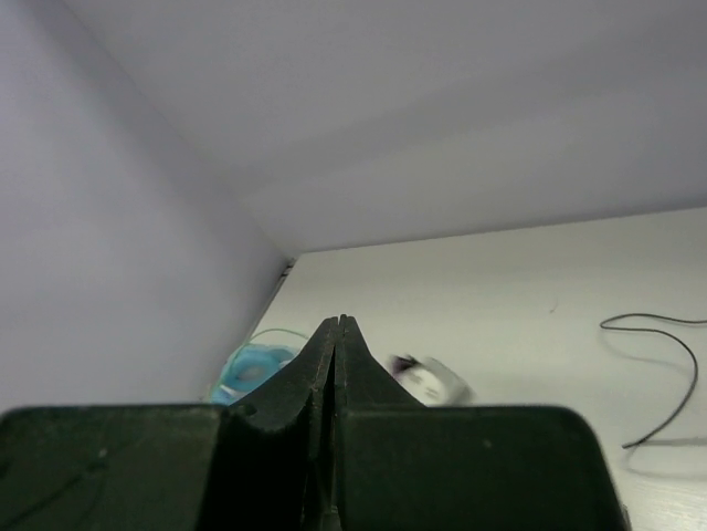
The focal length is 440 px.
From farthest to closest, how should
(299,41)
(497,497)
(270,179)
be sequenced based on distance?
(270,179), (299,41), (497,497)

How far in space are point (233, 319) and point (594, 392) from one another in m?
0.773

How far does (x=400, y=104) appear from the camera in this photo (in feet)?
2.292

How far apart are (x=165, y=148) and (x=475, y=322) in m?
0.730

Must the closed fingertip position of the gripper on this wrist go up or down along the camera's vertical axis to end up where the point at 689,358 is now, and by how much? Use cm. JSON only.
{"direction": "down", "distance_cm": 8.6}

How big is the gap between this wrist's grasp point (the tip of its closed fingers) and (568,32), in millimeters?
565

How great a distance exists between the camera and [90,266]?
0.803 meters

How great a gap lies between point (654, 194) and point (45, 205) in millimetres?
996

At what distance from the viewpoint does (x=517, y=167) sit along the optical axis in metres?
0.705

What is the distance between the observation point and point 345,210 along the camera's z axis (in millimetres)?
943

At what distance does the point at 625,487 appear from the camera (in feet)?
1.487

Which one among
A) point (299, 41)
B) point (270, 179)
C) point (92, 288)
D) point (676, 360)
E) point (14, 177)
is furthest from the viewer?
point (270, 179)

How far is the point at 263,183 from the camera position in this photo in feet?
3.203

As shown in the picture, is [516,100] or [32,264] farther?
[32,264]

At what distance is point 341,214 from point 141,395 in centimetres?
54.9

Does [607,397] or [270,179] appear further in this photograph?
[270,179]

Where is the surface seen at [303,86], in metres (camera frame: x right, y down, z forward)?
(-0.089, -0.310, 0.741)

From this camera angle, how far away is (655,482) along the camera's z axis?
0.444m

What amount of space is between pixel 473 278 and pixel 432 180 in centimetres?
19.0

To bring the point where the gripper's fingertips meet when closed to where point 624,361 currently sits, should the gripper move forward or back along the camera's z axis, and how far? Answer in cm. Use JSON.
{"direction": "forward", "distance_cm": 39.1}

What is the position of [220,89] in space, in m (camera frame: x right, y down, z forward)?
(-0.254, -0.337, 0.814)

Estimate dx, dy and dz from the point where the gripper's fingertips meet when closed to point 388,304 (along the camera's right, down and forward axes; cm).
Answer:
(6.7, 4.9, 68.2)

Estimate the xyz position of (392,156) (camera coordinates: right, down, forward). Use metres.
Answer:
(0.066, -0.201, 0.785)

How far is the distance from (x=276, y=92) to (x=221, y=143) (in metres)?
0.219

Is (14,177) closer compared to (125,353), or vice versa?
(14,177)

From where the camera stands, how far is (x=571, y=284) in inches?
25.74

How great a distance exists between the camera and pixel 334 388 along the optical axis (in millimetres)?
85
